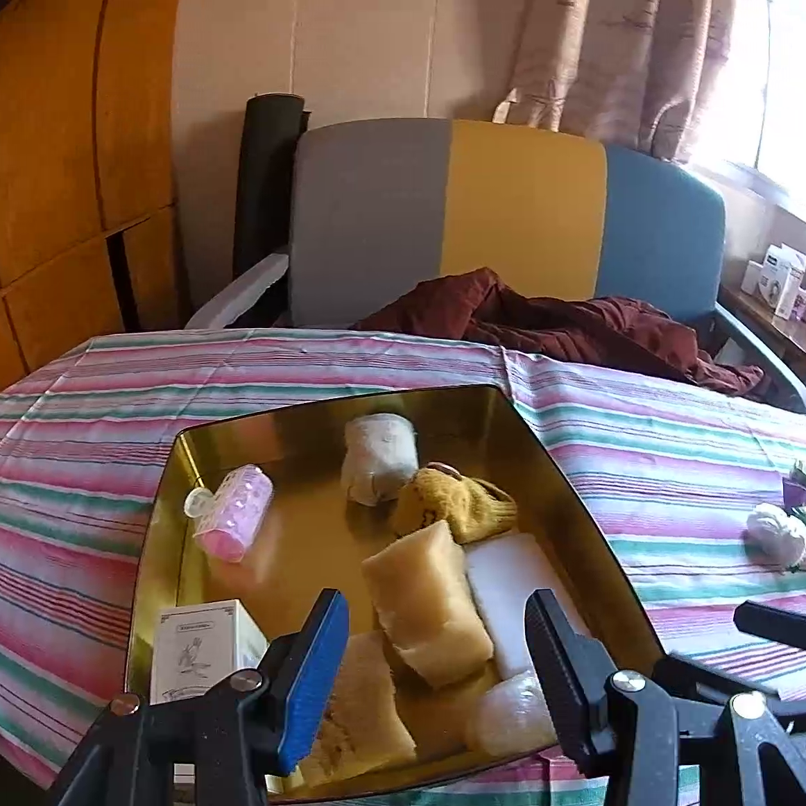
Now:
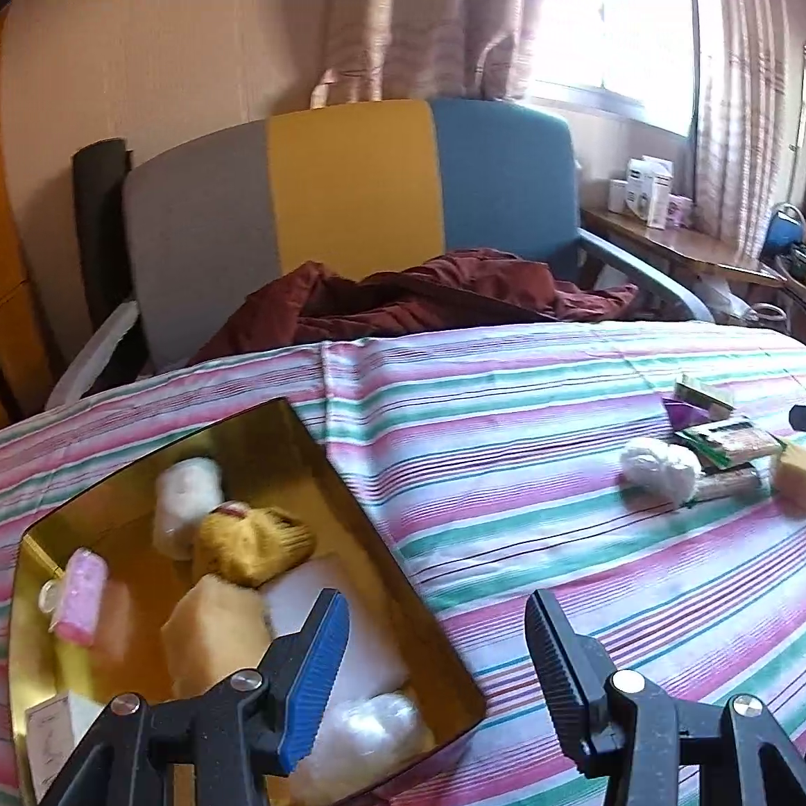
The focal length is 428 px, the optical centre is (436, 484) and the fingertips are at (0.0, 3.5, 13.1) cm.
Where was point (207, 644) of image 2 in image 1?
[438, 583]
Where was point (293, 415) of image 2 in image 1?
[507, 405]
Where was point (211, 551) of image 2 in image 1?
[429, 501]
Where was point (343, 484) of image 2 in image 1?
[562, 477]
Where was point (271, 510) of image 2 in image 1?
[478, 481]
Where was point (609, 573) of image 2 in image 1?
[732, 606]
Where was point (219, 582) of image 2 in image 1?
[447, 531]
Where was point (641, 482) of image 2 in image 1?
[762, 541]
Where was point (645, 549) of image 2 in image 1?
[758, 596]
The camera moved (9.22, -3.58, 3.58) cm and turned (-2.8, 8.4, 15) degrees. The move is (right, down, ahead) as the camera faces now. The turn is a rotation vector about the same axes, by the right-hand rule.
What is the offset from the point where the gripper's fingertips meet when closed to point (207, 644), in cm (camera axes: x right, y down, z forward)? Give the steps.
Match in image 1: (438, 583)
Lens distortion: too large to triangulate
Estimated depth ≈ 17.3 cm
Right of the camera ≈ -10.9 cm
Down from the camera ≈ 7.6 cm
From the fingertips = (right, down, depth) − fingertips = (-10.9, 7.6, 17.3) − (0.0, 3.5, 13.1) = (-10.9, 4.1, 4.2) cm
Would the fingertips close on that exact spot? no
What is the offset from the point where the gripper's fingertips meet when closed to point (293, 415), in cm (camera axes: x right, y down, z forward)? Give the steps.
Match in image 1: (507, 405)
Lens distortion: small
Without the rotation = (507, 405) rotated by (2.8, -8.4, -15) degrees = (419, 377)
Shift in x = 419 − 293 = 126 px
Pixels from centre = 419 − 436 = -17 px
Depth = (focal length × move right − pixels from centre × move ahead) ÷ shift = (428 × 9.22 − (-17) × 3.58) ÷ 126 = (3946.16 − (-60.86)) ÷ 126 = 4007.02 ÷ 126 = 31.8 cm
Right of the camera ≈ -11.1 cm
Down from the camera ≈ -5.4 cm
From the fingertips = (right, down, depth) − fingertips = (-11.1, -5.4, 31.8) − (0.0, 3.5, 13.1) = (-11.1, -8.9, 18.7) cm
Would the fingertips close on that exact spot? no
